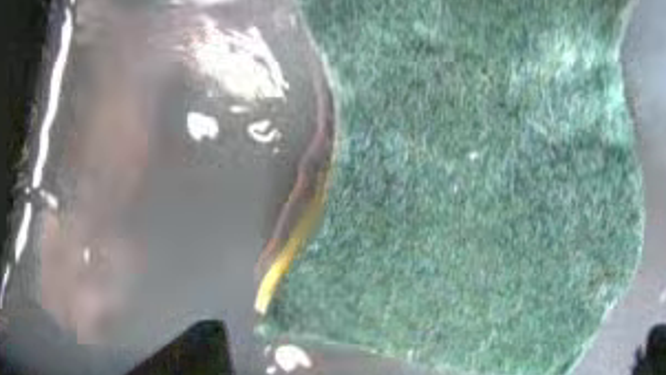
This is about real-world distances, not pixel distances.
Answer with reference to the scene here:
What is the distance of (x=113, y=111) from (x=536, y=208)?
0.089 m

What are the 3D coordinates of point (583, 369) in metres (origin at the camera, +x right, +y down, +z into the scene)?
(0.065, 0.047, 0.185)

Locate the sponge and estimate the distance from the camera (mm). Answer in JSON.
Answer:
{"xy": [475, 40], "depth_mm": 120}

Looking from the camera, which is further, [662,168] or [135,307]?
[135,307]

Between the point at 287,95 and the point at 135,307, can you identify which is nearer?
the point at 287,95

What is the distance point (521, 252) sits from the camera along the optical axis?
0.140m

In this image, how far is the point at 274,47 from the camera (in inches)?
5.72

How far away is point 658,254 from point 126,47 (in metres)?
0.128

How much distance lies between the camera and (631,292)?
0.564 feet

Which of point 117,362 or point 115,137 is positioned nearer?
point 115,137

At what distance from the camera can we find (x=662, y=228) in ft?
0.532

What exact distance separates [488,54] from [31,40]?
3.47 inches

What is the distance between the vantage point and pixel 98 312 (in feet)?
0.598

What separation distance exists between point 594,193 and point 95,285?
0.115 meters

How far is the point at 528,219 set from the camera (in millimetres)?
137

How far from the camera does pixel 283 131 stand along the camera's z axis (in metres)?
0.155

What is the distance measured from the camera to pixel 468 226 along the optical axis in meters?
0.138

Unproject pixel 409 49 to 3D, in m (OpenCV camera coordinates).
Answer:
(0.013, -0.024, 0.123)
